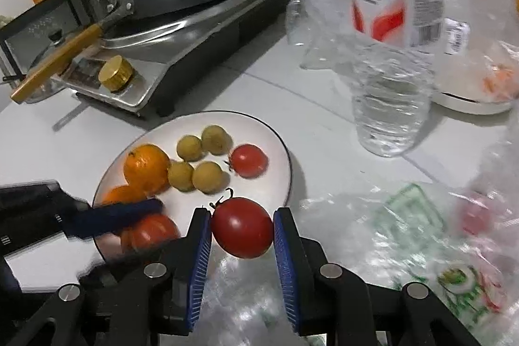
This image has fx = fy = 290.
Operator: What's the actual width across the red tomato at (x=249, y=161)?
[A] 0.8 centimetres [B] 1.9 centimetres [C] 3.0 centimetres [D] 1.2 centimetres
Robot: [C]
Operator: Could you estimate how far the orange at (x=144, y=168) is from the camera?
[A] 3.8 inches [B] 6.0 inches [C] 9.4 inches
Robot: [C]
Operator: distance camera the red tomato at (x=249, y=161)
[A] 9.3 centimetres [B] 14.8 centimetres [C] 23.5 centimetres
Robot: [C]
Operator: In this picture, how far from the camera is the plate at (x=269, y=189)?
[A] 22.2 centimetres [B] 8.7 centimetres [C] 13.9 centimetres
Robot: [A]
